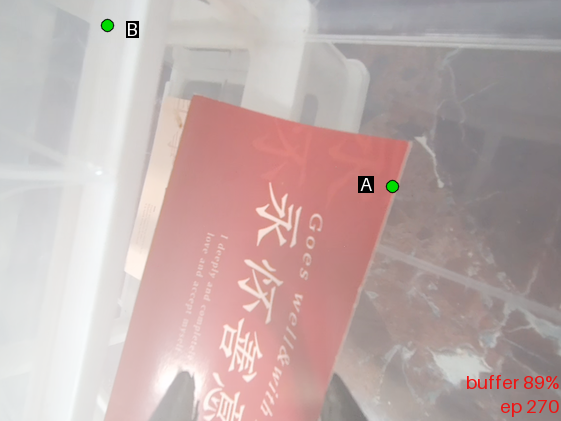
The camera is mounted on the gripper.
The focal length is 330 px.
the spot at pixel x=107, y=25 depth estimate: 0.076 m.
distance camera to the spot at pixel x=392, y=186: 0.089 m.
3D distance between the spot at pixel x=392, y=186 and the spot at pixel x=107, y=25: 0.082 m.
